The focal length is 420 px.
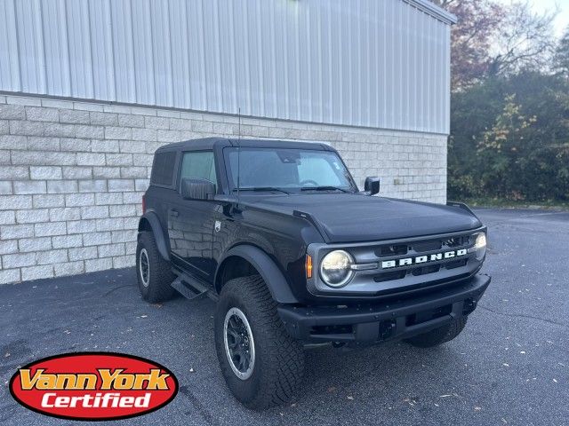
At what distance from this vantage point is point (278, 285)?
2.72m

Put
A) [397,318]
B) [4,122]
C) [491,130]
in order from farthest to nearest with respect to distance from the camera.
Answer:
[491,130]
[4,122]
[397,318]

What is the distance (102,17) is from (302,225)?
229 inches

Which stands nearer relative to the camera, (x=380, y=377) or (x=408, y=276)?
(x=408, y=276)

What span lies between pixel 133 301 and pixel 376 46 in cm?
854

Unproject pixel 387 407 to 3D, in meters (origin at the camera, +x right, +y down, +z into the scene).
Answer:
(0.72, 1.38, 2.95)

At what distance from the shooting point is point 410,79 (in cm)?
1142

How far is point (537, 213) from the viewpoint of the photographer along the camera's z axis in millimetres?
15961

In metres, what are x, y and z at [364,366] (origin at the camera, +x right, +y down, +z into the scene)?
(0.68, 1.31, 3.55)

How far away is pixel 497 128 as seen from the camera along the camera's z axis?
19688mm

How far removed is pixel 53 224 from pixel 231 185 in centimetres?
409

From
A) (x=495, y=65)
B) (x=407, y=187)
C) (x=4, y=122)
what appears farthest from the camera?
(x=495, y=65)

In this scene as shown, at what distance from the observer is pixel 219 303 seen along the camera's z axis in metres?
3.22

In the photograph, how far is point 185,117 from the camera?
25.0 feet

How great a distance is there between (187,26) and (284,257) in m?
6.17

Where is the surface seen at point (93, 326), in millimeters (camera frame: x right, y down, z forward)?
(-2059, 1224, 4508)

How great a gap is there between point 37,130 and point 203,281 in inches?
161

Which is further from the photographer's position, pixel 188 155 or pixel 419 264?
pixel 188 155

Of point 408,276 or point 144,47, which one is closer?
point 408,276

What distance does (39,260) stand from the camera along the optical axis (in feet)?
20.8

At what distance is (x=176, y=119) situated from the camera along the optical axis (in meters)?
7.51

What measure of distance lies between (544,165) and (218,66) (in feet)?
52.5

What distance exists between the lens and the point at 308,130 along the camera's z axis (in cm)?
942
